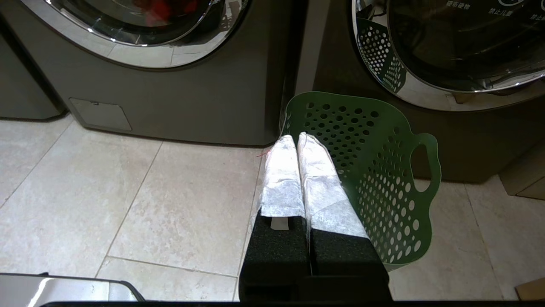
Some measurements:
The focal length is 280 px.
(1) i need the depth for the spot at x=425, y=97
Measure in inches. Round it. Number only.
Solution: 25
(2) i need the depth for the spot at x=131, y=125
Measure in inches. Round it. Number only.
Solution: 35
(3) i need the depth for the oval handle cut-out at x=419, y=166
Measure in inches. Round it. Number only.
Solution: 33
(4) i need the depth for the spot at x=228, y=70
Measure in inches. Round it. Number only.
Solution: 27
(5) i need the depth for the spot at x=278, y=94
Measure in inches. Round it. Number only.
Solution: 30
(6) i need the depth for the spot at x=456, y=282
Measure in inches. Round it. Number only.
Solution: 28
